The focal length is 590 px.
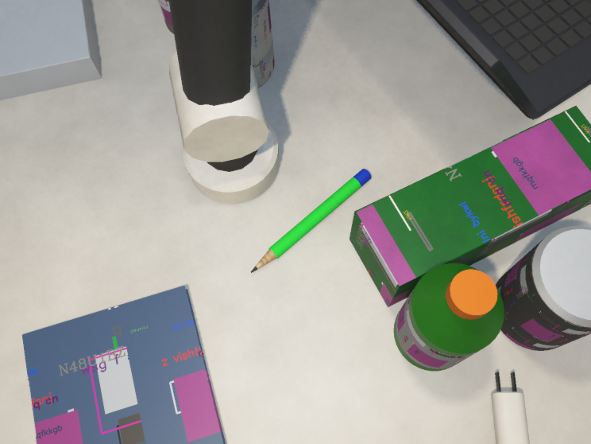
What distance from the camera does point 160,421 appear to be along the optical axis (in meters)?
0.472

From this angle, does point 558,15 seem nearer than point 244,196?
No

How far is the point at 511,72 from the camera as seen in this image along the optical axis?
58.5 centimetres

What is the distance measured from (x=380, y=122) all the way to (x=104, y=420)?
36.8 centimetres

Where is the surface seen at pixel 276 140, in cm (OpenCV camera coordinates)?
(-1.8, -7.5, 54.0)

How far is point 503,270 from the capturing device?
0.524 meters

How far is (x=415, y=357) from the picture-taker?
18.53 inches

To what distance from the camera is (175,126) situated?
1.919ft

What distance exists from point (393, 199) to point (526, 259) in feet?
0.362

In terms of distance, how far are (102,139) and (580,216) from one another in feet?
1.521

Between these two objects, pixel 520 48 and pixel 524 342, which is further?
pixel 520 48

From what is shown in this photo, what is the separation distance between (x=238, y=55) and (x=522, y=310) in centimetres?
28.0

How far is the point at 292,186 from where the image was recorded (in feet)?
1.831

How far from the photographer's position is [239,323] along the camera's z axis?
512mm

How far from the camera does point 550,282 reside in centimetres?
40.7

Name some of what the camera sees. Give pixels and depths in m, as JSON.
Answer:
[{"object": "can", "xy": [560, 290], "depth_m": 0.405}, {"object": "plug", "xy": [509, 417], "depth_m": 0.459}, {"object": "marker", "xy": [314, 218], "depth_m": 0.533}, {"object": "box", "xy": [482, 203], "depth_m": 0.473}]

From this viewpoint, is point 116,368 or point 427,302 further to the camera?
point 116,368

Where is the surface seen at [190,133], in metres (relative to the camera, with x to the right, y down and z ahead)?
(-0.078, -0.065, 0.431)
